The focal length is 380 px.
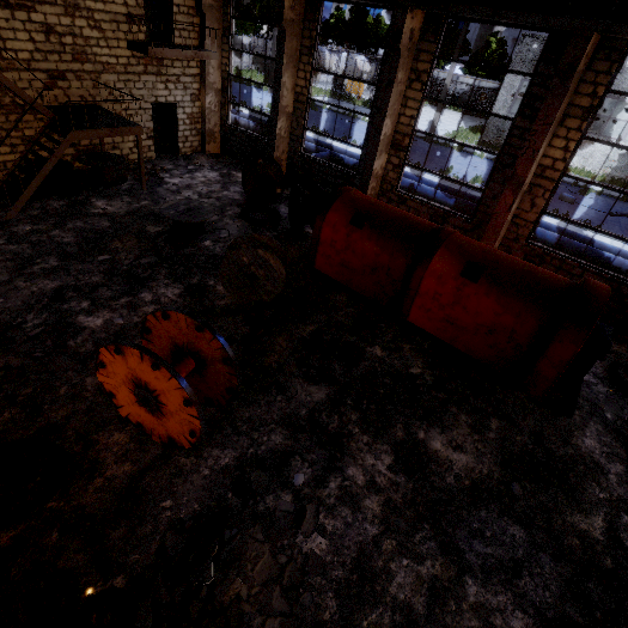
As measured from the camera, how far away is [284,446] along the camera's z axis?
642 cm

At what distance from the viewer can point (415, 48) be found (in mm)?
10965

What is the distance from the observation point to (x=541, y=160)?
10.3m

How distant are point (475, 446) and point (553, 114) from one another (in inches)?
316

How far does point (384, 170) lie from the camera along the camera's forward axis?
13202 millimetres

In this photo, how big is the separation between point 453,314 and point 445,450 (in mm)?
3049

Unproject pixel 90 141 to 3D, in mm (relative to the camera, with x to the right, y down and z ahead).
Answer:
(-8382, -6478, 13799)

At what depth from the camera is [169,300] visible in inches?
350

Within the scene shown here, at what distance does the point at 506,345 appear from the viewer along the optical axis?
8.23 m

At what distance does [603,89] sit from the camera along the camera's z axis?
29.2 ft

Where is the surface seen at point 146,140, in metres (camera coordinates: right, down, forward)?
(-7.00, -7.27, 15.41)

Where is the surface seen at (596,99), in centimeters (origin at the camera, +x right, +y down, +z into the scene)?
(684, -522, 906)

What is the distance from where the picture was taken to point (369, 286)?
9.89 meters

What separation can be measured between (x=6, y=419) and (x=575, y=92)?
13.7 meters

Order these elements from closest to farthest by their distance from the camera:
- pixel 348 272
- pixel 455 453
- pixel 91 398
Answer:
1. pixel 91 398
2. pixel 455 453
3. pixel 348 272

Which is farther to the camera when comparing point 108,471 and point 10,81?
point 10,81

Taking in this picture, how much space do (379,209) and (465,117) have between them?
139 ft

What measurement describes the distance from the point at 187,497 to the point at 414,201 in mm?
11169

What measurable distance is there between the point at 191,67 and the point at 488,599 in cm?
1874

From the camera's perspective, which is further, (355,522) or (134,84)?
(134,84)

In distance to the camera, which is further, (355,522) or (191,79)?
(191,79)

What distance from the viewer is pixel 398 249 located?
9.06 m

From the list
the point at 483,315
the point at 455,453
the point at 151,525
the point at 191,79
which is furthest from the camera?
the point at 191,79
